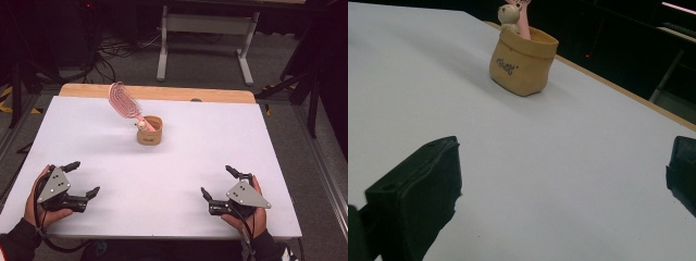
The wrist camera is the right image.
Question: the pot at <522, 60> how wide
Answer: Probably around 7.7 cm.

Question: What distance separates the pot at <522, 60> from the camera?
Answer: Roughly 29.9 cm.

